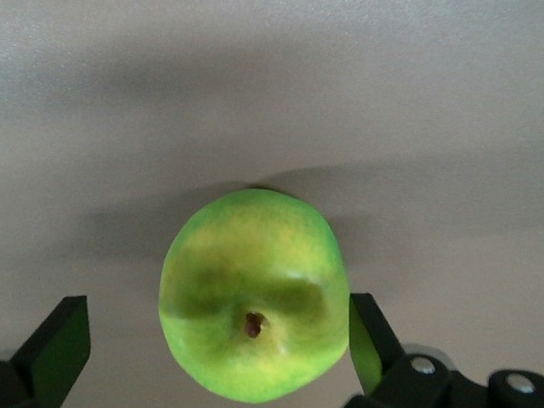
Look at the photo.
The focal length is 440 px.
What is the separation between the fingertips and the apple near (254, 288) (centimeters)?
=> 1.8
